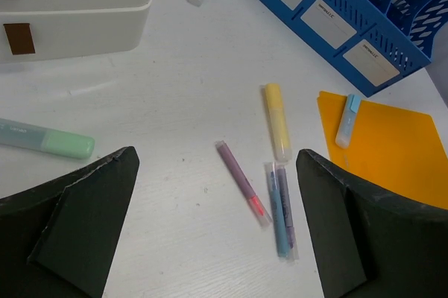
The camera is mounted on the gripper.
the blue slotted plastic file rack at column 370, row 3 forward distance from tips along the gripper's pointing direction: 13 inches
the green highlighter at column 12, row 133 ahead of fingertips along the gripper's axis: 3 inches
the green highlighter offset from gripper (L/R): 8 inches to the left
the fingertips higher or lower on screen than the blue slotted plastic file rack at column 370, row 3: lower
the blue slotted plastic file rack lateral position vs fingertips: 9 inches to the right
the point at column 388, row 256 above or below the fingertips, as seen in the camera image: below
